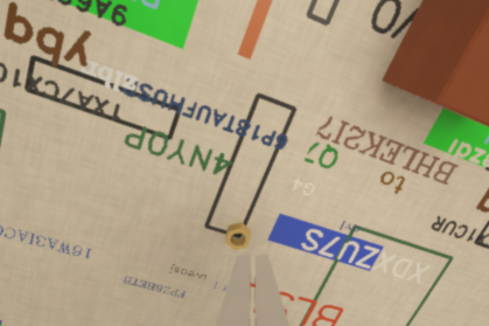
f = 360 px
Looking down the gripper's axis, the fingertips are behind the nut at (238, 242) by 7 cm.
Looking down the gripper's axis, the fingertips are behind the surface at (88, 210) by 7 cm.
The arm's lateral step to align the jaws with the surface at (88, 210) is 9 cm to the left.
